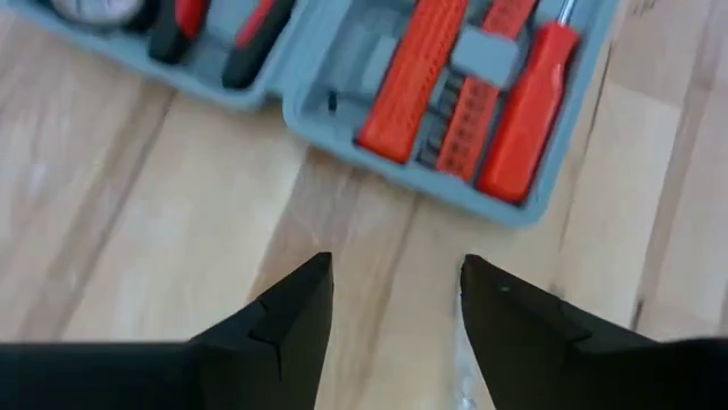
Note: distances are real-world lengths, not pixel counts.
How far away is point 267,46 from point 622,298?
0.690 feet

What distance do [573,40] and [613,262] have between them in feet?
0.366

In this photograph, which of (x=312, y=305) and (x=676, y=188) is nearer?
(x=312, y=305)

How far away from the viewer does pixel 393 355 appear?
0.561ft

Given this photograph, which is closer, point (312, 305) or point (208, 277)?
point (312, 305)

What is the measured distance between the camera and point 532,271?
182 millimetres

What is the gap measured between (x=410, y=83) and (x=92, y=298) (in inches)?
6.77

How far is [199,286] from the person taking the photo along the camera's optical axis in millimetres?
168

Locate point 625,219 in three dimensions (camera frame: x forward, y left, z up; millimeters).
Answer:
(189, -134, -6)

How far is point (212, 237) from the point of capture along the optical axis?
0.172 meters

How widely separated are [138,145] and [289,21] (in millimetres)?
92

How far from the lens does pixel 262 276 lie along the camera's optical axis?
17.1 centimetres

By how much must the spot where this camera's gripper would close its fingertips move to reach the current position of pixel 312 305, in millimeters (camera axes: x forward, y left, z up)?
(-33, 21, -1)

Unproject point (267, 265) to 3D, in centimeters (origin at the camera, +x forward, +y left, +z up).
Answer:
(17.2, 4.6, -2.7)

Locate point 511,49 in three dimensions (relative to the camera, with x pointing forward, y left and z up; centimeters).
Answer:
(17.4, -6.9, 7.6)

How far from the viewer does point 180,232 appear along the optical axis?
17.1cm

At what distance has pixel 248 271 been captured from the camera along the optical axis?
17.1 centimetres

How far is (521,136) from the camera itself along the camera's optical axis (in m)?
0.165

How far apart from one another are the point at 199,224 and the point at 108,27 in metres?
0.095

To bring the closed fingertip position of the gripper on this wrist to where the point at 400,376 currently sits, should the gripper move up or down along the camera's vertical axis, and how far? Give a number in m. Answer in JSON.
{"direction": "down", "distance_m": 0.059}

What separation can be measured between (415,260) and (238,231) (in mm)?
85

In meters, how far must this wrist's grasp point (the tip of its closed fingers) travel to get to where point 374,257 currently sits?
0.067

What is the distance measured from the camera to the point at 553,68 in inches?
6.71

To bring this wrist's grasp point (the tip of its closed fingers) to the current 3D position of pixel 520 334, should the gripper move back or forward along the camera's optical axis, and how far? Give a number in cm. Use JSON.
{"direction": "back", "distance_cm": 3.8}
